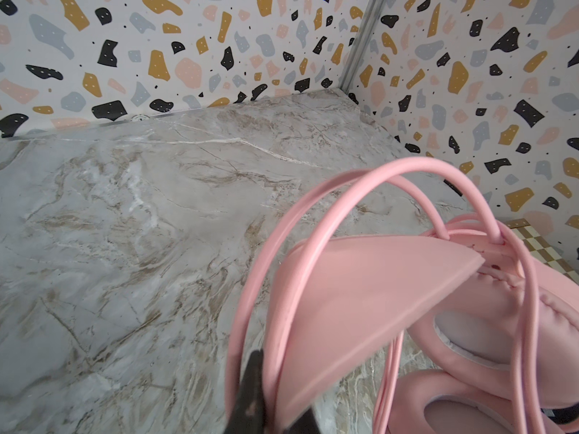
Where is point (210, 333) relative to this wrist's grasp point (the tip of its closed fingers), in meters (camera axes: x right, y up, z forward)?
(-0.095, -0.084, 0.208)

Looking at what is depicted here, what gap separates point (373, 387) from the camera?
0.313 meters

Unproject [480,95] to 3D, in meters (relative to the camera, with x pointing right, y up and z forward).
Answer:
(0.429, 0.255, 0.591)

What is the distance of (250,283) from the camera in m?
0.093

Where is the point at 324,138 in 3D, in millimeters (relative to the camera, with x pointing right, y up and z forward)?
(84, 177, 610)

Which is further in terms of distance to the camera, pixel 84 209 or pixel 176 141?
pixel 176 141

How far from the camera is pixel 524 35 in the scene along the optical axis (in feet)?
1.700

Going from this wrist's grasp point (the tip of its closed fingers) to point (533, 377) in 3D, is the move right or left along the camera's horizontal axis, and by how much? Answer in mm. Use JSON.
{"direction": "right", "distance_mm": 125}

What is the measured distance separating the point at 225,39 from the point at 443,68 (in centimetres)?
51.6

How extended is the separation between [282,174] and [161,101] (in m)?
0.309

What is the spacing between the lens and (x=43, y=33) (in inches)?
14.21

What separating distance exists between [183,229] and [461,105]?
682 mm

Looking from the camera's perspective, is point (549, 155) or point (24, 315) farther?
point (549, 155)

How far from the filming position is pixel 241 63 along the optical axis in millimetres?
579

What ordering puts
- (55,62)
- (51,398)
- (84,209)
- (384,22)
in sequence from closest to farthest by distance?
1. (51,398)
2. (84,209)
3. (55,62)
4. (384,22)

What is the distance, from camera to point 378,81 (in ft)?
2.469

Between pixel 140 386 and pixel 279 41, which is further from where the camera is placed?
pixel 279 41

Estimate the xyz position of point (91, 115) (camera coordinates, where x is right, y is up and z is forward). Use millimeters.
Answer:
(-389, 185, 466)

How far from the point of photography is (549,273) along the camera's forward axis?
0.134m

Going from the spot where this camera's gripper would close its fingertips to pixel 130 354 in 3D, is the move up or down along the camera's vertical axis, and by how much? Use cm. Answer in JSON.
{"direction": "down", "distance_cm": 9.4}

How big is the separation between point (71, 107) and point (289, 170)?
0.420 m

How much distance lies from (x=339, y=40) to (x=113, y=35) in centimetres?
55.2

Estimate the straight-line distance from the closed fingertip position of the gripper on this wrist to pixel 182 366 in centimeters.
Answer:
24.2

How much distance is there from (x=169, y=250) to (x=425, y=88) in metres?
0.712

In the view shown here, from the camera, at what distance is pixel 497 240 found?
0.126 metres

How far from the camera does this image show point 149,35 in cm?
44.3

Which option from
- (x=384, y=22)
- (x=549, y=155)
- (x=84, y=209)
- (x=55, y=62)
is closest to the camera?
(x=84, y=209)
